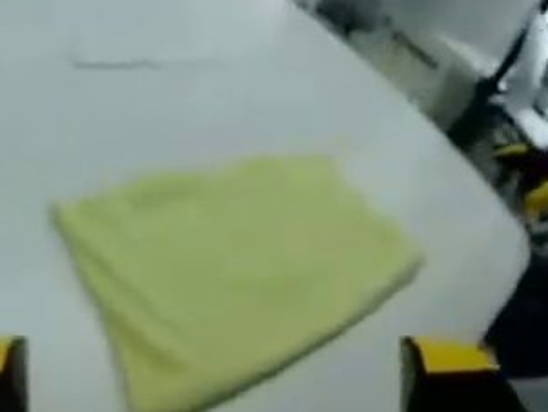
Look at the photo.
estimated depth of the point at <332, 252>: 0.429 metres
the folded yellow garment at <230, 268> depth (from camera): 0.354 metres
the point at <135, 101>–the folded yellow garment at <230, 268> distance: 0.260 metres
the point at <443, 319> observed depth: 0.438 metres
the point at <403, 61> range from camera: 4.156 metres
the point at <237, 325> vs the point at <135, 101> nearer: the point at <237, 325>
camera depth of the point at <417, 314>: 0.426 metres
